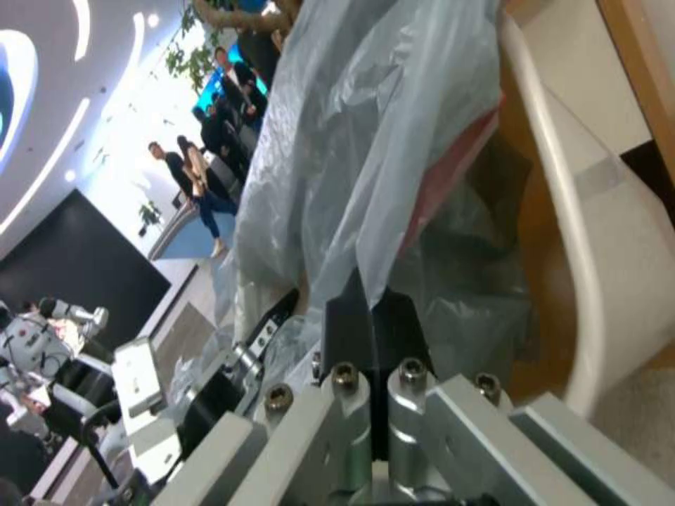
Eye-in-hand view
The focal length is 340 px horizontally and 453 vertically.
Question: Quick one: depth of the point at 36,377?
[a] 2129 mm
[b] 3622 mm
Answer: [a]

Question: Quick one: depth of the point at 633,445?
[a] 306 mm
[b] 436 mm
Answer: [b]

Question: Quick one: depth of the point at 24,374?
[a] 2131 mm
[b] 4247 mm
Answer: [a]

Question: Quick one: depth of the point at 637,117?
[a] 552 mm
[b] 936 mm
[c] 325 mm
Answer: [c]

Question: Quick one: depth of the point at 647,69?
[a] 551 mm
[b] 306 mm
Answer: [b]

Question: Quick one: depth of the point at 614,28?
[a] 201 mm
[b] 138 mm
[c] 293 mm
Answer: [c]

